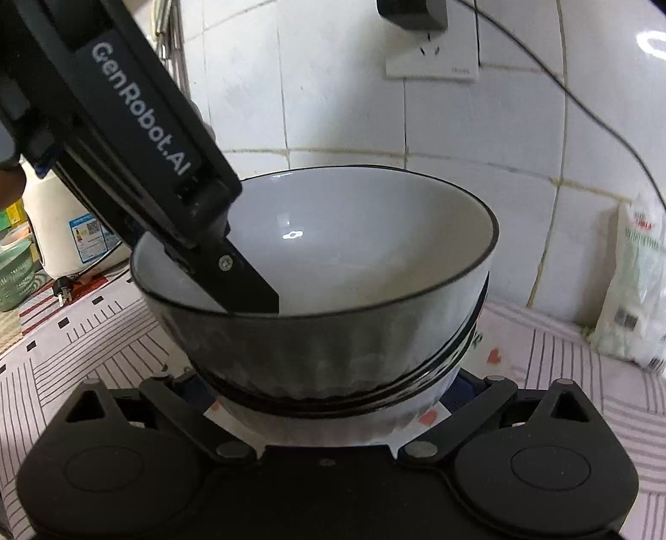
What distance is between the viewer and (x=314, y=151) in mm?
371

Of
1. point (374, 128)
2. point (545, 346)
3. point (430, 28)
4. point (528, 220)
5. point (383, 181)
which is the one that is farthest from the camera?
point (374, 128)

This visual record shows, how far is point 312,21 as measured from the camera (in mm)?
285

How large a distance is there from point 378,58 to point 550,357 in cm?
32.1

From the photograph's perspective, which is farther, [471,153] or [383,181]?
[471,153]

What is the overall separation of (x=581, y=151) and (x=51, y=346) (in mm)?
563

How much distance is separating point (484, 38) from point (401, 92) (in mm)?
105

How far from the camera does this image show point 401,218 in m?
0.144

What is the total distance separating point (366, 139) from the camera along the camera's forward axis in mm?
329

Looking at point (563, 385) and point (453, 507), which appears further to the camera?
point (563, 385)

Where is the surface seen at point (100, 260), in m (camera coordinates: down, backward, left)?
(-0.019, -0.368, 0.326)

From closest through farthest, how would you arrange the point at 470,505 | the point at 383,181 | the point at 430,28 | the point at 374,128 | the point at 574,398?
the point at 470,505 → the point at 574,398 → the point at 383,181 → the point at 430,28 → the point at 374,128

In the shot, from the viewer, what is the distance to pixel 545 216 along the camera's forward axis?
0.255 m

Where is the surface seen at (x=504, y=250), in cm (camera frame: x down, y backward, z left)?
(-2.2, -29.5, -17.5)

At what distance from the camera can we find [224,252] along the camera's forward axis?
0.335ft

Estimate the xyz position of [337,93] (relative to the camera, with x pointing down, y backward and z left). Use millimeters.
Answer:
(-197, -319, -6)

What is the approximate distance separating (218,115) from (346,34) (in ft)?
0.795

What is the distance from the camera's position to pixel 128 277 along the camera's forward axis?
359 millimetres

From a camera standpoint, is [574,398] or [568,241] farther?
[568,241]

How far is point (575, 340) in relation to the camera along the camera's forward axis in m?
0.229

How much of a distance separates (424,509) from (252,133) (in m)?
0.453

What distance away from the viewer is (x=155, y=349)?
9.73 inches
